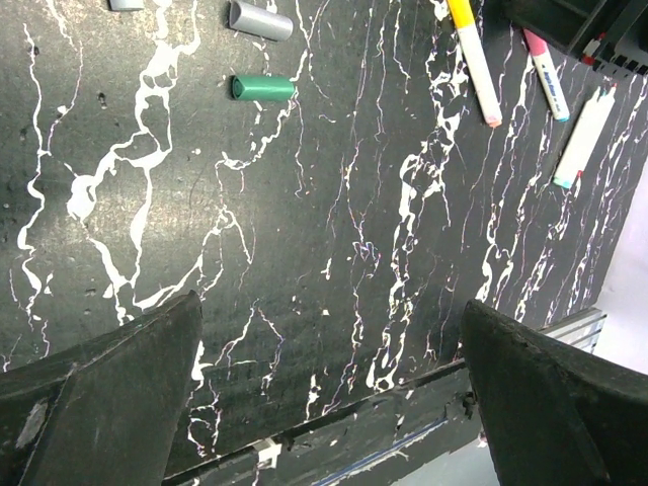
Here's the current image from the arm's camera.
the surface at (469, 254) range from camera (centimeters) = 41.6
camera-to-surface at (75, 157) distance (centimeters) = 19.2
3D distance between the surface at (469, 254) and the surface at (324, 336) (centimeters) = 17.5
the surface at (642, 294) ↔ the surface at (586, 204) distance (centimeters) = 26.4
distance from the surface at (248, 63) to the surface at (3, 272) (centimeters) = 14.9
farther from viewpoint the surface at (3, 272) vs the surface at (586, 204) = surface at (586, 204)
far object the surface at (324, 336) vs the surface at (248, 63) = surface at (324, 336)
